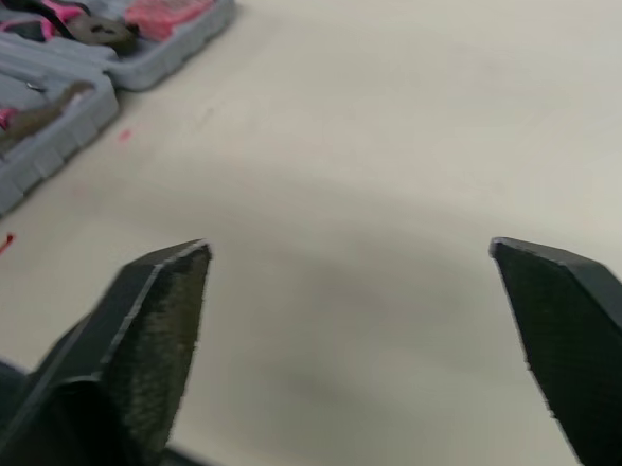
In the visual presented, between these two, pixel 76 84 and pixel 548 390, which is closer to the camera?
pixel 548 390

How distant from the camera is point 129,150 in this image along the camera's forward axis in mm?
221

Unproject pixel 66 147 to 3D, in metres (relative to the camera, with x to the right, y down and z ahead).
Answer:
(-0.129, -0.045, 0.216)

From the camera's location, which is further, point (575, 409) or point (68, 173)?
point (68, 173)

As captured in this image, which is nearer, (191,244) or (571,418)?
(571,418)

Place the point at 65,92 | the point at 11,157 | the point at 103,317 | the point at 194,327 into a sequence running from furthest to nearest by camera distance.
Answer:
the point at 65,92 > the point at 11,157 > the point at 194,327 > the point at 103,317

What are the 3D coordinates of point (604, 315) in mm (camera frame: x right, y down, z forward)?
(45, 12, 62)

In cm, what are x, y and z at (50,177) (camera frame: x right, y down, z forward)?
(-13.5, -2.9, 21.3)

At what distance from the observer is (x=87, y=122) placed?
22.2cm

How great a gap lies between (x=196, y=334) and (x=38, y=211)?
0.160 m

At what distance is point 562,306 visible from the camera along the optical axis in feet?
0.238

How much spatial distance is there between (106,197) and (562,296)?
0.197m

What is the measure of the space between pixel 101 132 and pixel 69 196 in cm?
4.7

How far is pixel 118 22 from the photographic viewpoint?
0.889 feet

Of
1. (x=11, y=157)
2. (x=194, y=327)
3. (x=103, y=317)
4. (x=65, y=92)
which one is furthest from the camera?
(x=65, y=92)

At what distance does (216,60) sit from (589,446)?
0.883 feet

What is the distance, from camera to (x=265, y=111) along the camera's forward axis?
233 mm

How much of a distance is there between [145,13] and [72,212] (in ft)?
0.513

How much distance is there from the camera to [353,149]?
210 mm

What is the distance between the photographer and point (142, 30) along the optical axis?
275 millimetres

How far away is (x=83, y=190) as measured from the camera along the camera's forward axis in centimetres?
20.6

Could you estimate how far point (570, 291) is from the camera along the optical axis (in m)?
0.070
